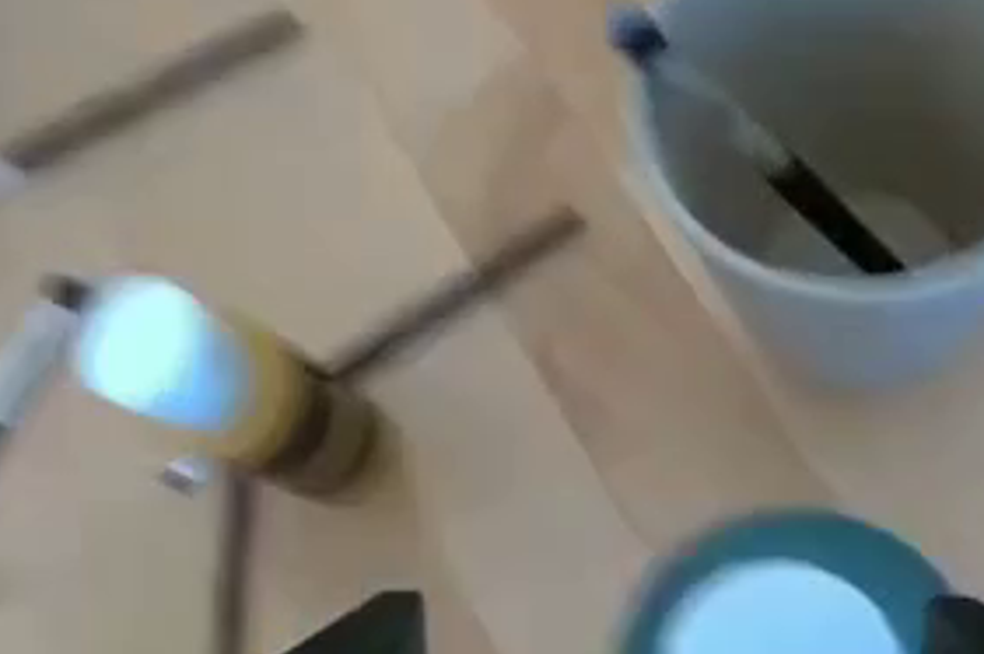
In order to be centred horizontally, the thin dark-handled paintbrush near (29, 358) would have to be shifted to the right.
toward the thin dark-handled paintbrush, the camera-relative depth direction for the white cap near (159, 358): farther
